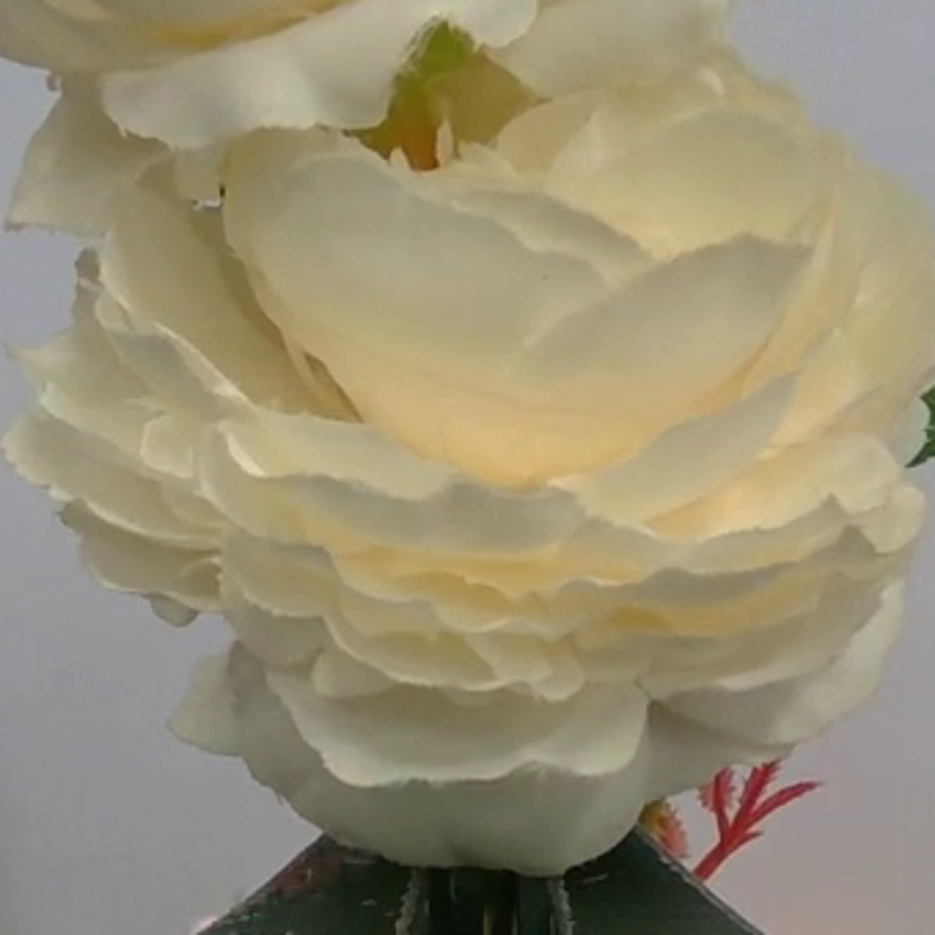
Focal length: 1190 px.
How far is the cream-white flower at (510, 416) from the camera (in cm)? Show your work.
Actual size ≈ 5.1 cm
Opposite edges: (368, 153), (706, 777)
Apparent size = √((706 − 368)² + (777 − 153)²) = 710 px
Depth = focal length × actual size / apparent size = 1190 × 5.1 / 710 = 8.5 cm
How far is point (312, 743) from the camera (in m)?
0.083
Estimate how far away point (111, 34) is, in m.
0.080
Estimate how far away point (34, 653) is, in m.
0.623
